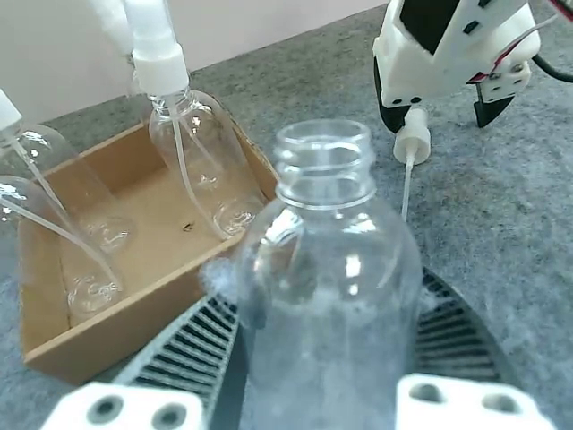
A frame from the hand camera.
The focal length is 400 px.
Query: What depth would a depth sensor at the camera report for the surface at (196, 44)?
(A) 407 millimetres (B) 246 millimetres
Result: (A)
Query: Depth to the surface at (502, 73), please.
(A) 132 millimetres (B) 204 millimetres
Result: (B)
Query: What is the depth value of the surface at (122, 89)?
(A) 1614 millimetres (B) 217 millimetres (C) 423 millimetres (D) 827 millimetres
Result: (C)
